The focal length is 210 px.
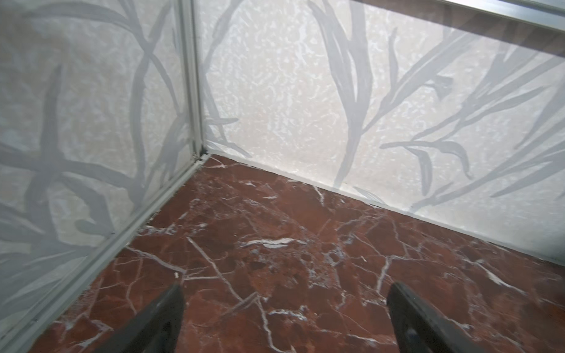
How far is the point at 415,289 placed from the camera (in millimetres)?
364

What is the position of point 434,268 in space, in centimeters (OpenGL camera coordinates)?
(30.1, -17.1, -40.3)

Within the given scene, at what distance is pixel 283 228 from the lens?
0.41 meters

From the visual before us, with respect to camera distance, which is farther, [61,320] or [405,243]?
[405,243]

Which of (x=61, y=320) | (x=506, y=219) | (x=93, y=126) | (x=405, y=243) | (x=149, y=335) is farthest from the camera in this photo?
(x=506, y=219)

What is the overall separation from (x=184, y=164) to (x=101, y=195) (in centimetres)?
21.5

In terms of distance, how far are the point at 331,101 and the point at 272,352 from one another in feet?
1.39

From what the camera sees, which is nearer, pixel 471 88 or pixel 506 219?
pixel 471 88

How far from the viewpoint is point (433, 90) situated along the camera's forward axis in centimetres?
39.0

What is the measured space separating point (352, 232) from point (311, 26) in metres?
0.38

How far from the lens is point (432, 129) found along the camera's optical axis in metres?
0.43

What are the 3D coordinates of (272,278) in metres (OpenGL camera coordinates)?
(-0.017, -0.154, -0.335)

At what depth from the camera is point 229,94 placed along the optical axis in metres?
0.49

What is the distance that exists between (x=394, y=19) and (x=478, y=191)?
40.4 centimetres

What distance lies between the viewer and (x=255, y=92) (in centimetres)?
47.6

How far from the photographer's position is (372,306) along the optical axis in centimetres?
32.9

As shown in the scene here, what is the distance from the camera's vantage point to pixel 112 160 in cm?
36.1

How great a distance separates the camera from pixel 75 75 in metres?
0.28

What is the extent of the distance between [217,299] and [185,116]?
0.40 metres

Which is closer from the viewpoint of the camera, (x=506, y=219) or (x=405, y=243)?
(x=405, y=243)

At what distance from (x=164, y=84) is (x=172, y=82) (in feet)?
0.08

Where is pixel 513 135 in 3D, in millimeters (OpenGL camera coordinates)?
(451, 76, -396)

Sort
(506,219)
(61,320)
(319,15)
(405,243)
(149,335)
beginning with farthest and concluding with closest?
(506,219) → (405,243) → (319,15) → (61,320) → (149,335)
